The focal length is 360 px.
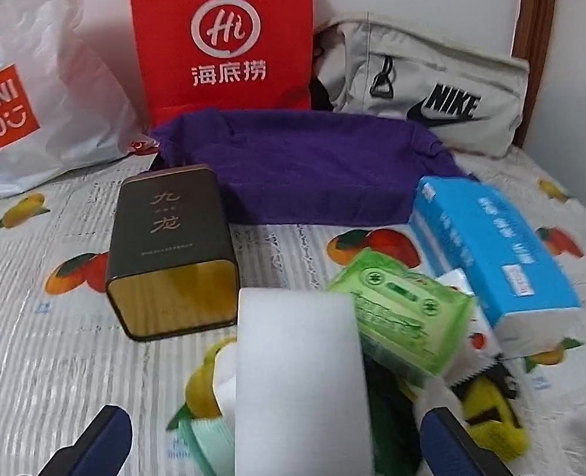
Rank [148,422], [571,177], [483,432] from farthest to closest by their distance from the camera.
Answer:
[571,177], [148,422], [483,432]

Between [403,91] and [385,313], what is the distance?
0.395 m

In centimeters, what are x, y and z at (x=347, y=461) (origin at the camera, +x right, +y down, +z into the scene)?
(2.0, 7.7, 10.7)

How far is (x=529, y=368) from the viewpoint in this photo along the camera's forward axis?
21.5cm

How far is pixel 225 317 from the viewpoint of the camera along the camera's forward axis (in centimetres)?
23.2

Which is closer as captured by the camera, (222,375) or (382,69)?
(222,375)

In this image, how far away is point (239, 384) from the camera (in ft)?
0.396

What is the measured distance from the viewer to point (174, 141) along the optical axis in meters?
0.403

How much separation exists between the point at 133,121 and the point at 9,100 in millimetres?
182

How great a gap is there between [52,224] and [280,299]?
12.28 inches

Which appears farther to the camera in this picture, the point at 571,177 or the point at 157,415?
the point at 571,177

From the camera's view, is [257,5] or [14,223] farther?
[257,5]

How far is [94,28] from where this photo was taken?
1.402ft

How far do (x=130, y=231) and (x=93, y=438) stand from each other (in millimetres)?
161

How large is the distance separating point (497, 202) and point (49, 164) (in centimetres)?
48.3

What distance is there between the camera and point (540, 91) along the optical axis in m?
0.612

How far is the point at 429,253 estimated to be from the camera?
298 mm

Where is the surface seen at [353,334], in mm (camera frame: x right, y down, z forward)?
(25, 39, 142)

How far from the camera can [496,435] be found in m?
0.149

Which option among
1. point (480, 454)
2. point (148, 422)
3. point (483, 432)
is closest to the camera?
point (480, 454)

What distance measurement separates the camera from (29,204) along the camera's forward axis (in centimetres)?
35.8

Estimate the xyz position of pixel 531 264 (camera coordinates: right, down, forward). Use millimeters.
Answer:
(171, 10, 218)

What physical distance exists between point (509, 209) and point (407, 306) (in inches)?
7.04
